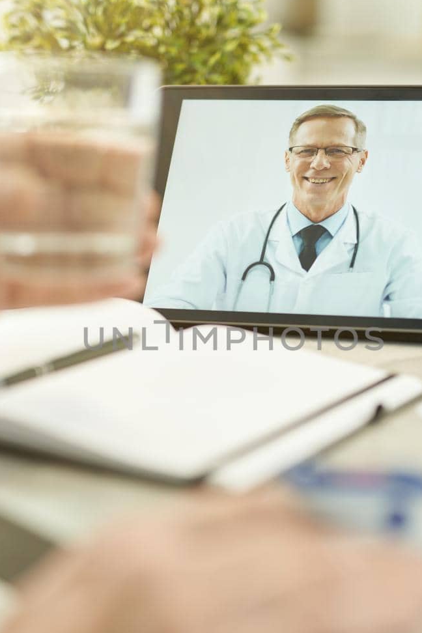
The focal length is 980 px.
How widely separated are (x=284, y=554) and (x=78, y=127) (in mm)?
271

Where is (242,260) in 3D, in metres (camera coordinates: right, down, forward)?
(0.03, -0.05, 0.82)

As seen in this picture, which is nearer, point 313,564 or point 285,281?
point 313,564

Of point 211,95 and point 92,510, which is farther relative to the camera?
point 211,95

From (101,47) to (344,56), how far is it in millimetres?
4421

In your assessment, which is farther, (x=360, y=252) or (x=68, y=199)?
(x=360, y=252)

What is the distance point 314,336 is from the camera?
0.80m

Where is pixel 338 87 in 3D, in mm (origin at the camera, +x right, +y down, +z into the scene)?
(113, -201, 860)

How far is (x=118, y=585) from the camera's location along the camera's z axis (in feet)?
1.14

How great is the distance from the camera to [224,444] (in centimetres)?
51

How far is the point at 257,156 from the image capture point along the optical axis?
85 centimetres

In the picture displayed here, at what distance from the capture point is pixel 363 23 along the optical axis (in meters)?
5.65

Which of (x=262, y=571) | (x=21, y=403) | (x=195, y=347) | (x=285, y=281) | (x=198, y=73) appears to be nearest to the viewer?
(x=262, y=571)

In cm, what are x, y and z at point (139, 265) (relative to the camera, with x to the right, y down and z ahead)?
(-5, -3, 63)

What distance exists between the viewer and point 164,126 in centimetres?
90

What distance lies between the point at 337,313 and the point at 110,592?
0.48m

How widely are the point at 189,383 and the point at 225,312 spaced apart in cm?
21

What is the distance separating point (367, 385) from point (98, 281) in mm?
189

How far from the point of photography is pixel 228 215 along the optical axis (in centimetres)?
83

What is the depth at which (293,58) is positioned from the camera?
1257mm

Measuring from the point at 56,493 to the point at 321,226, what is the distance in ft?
1.28

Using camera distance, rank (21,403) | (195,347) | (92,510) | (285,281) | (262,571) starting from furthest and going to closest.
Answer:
(285,281), (195,347), (21,403), (92,510), (262,571)

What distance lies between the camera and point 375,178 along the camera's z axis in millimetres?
817
